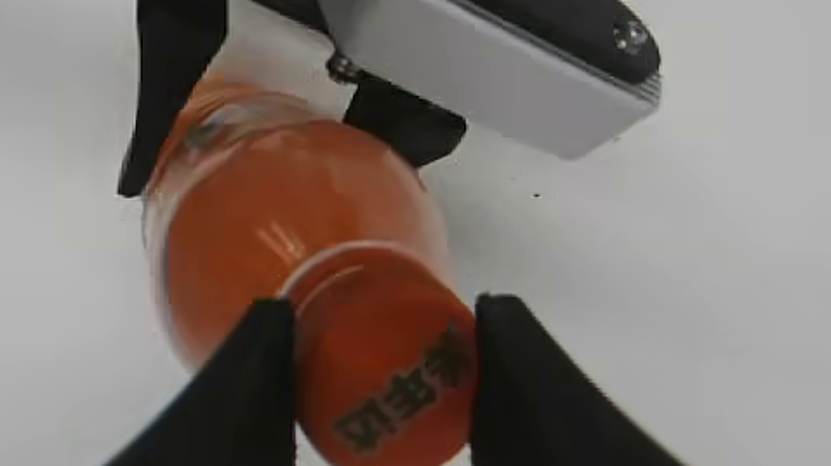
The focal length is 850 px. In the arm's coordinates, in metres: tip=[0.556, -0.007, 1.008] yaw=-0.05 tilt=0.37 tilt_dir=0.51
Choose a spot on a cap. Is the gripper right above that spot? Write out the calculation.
Cap: at (392, 386)
Spot straight below the gripper: (386, 369)
Error right in the picture ≈ -0.002 m
Error up in the picture ≈ 0.001 m
Picture right, in the arm's axes = (cos(yaw), sin(yaw)) = (cos(-0.05), sin(-0.05)) = (0.999, -0.050)
Picture up, in the arm's axes = (-sin(yaw), cos(yaw)) = (0.050, 0.999)
Move = error right × picture right + error up × picture up = -0.002 × (0.999, -0.050) + 0.001 × (0.050, 0.999) = (-0.002, 0.001) m
Goal = tip + move = (0.556, -0.007) + (-0.002, 0.001) = (0.554, -0.006) m
Length of the move = √((-0.002)² + 0.001²) = 0.002 m
Lined up (within 0.02 m)? 0.002 < 0.02, so yes
